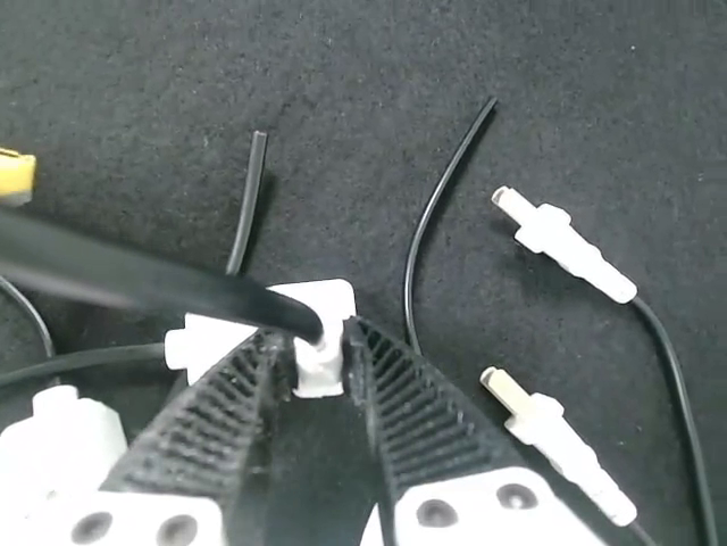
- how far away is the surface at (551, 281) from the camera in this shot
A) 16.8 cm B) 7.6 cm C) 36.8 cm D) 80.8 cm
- A)
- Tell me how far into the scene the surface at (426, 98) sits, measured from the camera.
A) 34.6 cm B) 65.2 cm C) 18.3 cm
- C)
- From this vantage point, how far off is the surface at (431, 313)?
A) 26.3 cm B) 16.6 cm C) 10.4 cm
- B)
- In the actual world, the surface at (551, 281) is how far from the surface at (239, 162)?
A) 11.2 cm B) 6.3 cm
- A)
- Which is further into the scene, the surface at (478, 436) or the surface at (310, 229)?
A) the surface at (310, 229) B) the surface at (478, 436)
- A)
